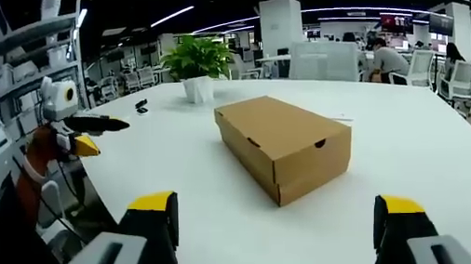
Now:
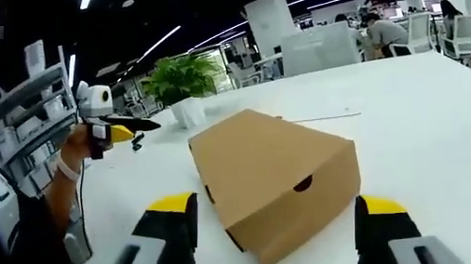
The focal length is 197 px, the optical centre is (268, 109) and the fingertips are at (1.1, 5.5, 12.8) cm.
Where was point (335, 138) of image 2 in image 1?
[338, 123]
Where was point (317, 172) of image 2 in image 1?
[328, 139]
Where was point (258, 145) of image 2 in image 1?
[282, 119]
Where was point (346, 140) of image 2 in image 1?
[346, 126]
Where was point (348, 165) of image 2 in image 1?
[346, 143]
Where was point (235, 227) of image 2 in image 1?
[279, 160]
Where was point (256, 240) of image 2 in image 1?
[286, 174]
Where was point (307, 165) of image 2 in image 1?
[321, 134]
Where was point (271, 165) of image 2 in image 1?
[295, 131]
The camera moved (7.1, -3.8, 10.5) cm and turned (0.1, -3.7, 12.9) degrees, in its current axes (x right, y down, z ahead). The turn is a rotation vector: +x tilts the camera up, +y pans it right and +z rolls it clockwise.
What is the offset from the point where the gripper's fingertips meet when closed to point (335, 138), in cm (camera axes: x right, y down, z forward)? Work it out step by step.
In image 1: (338, 123)
Lens distortion: small
Without the rotation = (338, 123) rotated by (-0.1, 3.7, -12.9) degrees = (354, 106)
Parallax in y = 106 - 138 = -32 px
Pixels from centre = 106 - 109 = -3 px
Depth = (focal length * move down - pixels from centre * move ahead) / parallax = (197 * (-3.8) - (-3) * 10.5) / (-32) = (-748.6 - (-31.5)) / (-32) = -717.1 / (-32) = 22.4 cm
Right of the camera: about 8.0 cm
Down from the camera: about 3.5 cm
Offset = (right, down, depth) - fingertips = (8.0, 3.5, 22.4) - (1.1, 5.5, 12.8) = (6.9, -2.0, 9.6) cm
Would the fingertips close on that exact spot? no
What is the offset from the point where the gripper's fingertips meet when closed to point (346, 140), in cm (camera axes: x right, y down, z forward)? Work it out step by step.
In image 1: (346, 126)
Lens distortion: too large to triangulate
Estimated depth: about 20.2 cm
Right of the camera: about 8.6 cm
Down from the camera: about 3.5 cm
Offset = (right, down, depth) - fingertips = (8.6, 3.5, 20.2) - (1.1, 5.5, 12.8) = (7.5, -2.0, 7.4) cm
Would the fingertips close on that exact spot? no
